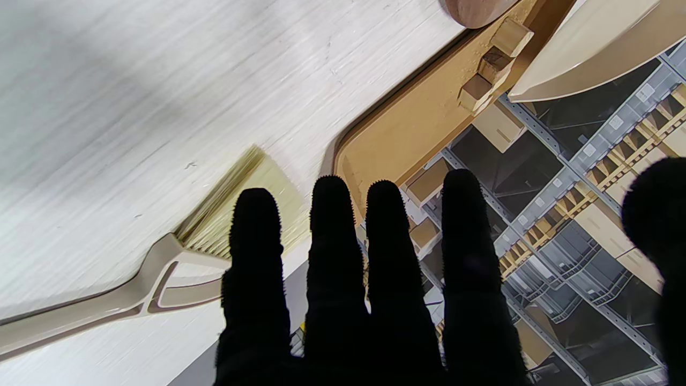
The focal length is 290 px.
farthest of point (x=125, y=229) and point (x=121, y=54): point (x=125, y=229)
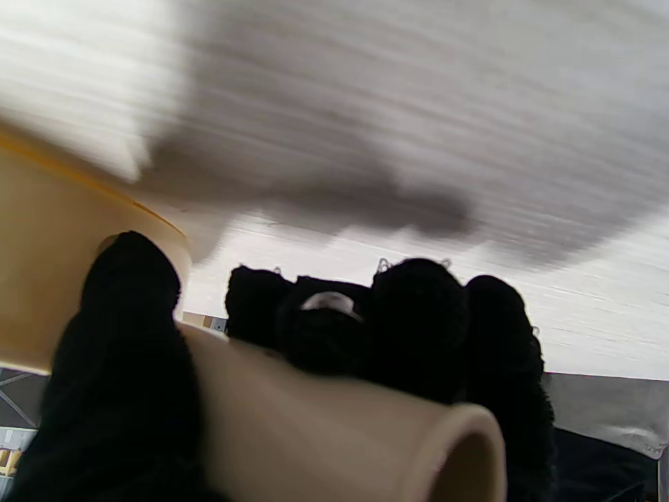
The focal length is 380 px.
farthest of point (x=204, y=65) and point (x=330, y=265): point (x=330, y=265)
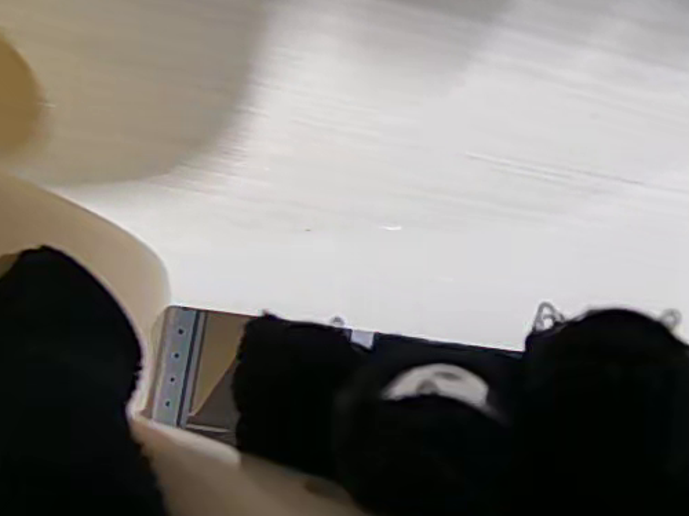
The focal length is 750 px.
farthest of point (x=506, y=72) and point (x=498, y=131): point (x=498, y=131)
